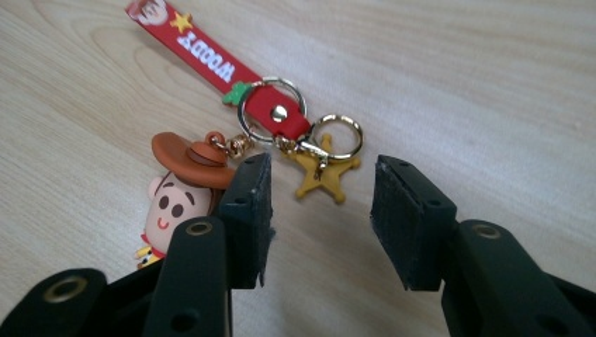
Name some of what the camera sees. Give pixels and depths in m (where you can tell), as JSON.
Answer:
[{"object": "keychain", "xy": [246, 120], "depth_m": 0.137}, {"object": "yellow sheriff star", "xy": [319, 174], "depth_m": 0.127}, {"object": "gold ring", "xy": [338, 138]}, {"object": "red strap", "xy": [211, 59], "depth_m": 0.144}]

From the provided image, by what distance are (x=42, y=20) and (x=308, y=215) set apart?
180 mm

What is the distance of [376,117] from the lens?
0.133 m

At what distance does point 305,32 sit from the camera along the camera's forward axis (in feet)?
0.479

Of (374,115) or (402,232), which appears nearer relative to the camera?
(402,232)

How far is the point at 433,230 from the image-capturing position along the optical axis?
0.073 meters

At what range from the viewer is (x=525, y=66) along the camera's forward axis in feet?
0.430

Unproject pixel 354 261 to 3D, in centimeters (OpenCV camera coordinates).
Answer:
(2.3, 3.7, 12.0)

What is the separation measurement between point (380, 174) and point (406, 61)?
69 mm

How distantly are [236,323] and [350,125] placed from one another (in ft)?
0.305

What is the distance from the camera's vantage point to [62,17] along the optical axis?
16.5 cm

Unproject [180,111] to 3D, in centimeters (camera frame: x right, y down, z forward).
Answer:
(-5.5, -2.7, 14.4)

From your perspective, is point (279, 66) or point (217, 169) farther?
point (279, 66)

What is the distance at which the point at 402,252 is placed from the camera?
0.082 meters

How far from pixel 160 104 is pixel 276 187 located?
7.0 cm

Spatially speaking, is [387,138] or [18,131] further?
[18,131]

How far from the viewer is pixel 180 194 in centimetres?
12.1

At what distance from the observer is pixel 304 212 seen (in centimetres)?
12.7
